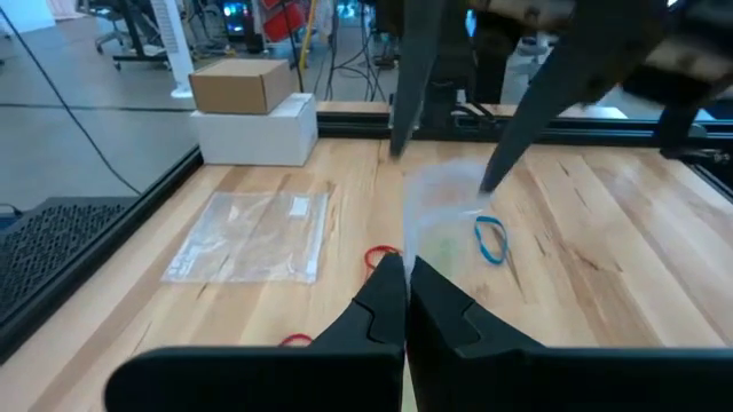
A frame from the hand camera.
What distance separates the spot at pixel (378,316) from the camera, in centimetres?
6.7 cm.
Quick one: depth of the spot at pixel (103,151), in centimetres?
238.0 cm.
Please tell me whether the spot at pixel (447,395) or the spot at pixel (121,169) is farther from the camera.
The spot at pixel (121,169).
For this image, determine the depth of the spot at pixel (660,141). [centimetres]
57.7 cm.
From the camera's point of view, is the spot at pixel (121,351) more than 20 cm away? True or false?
True.
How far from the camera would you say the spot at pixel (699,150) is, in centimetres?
55.6 cm.
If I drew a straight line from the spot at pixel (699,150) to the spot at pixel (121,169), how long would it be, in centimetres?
256.0 cm.
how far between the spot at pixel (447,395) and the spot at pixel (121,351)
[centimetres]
33.6 cm.
